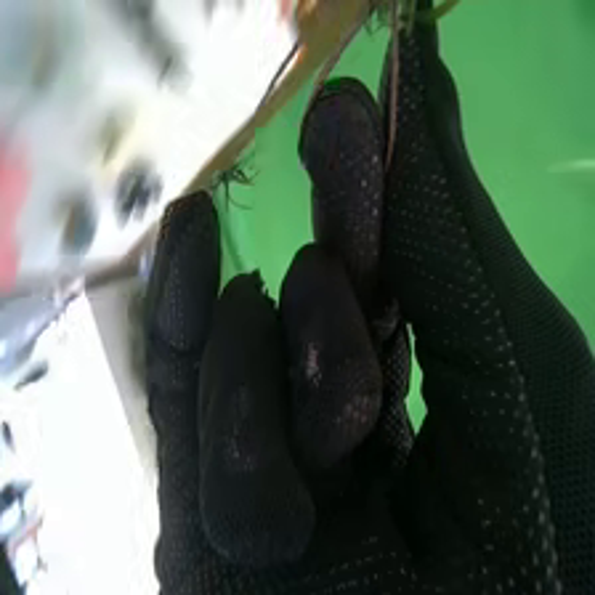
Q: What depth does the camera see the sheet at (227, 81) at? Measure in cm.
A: 29.8 centimeters from the camera.
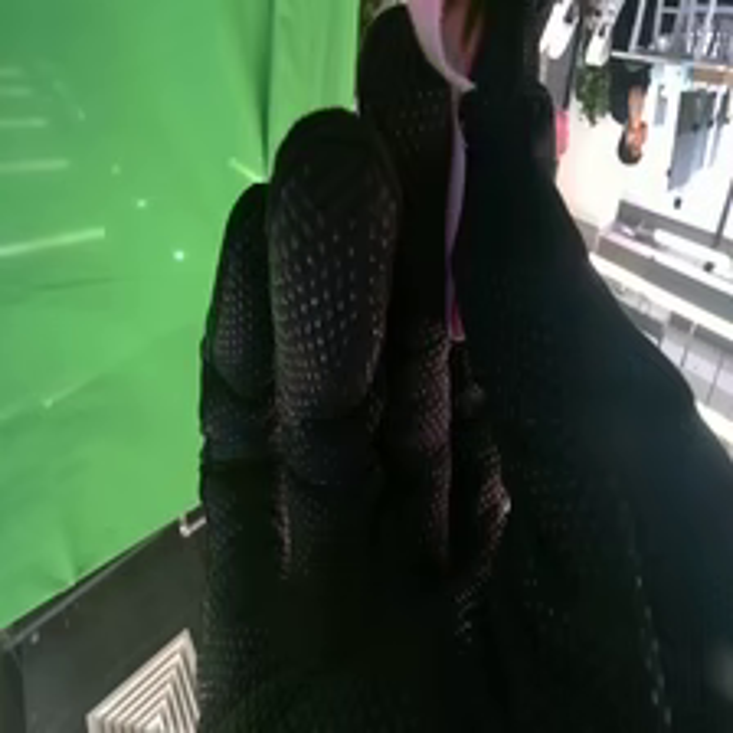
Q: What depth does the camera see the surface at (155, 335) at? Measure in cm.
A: 108.8 centimeters from the camera.
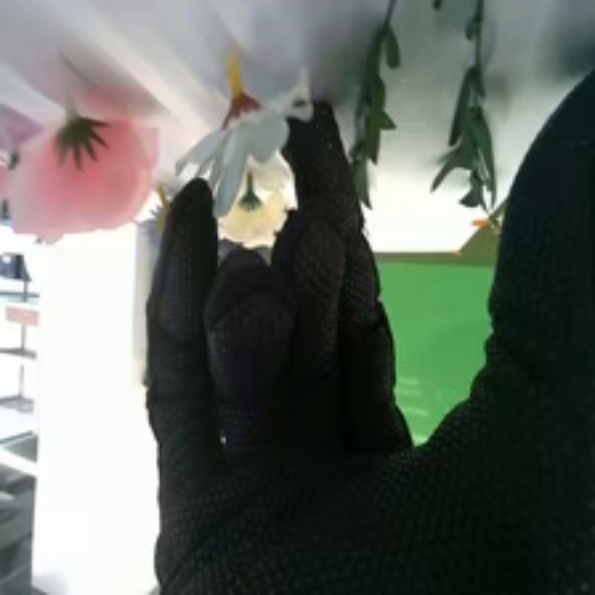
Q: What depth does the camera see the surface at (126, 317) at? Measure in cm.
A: 267.7 centimeters from the camera.
